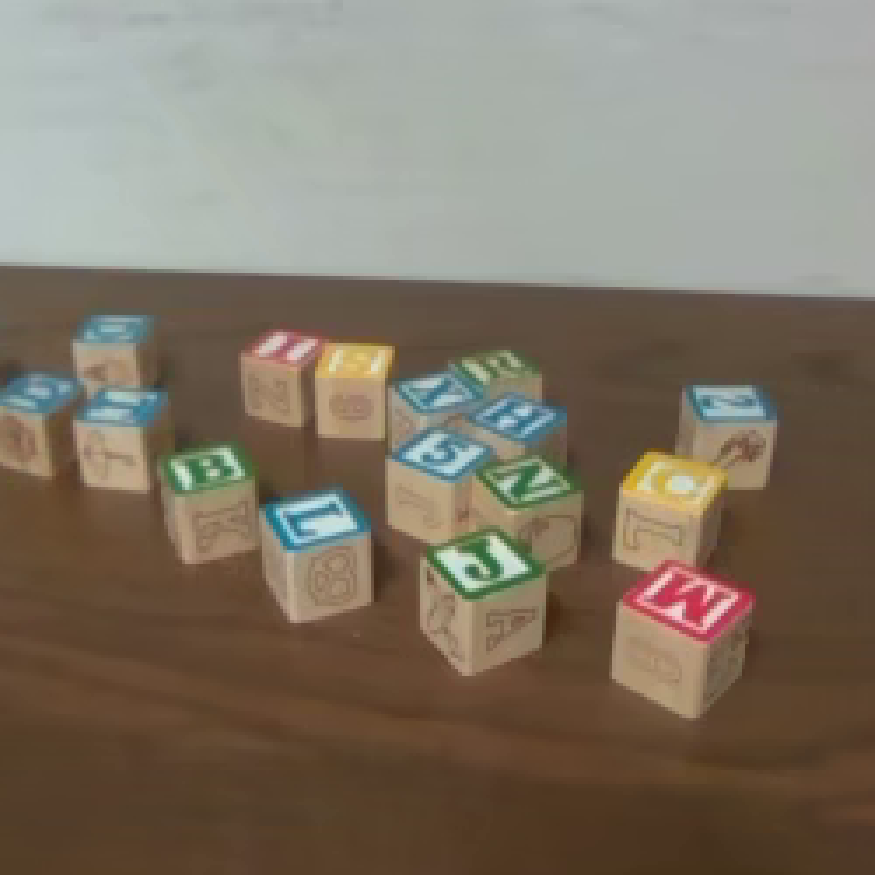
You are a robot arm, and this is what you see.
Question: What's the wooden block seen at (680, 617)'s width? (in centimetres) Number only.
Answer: 4.0

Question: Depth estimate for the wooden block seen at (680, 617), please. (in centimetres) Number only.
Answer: 33.2

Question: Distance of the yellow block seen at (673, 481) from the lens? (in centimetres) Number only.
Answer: 39.4

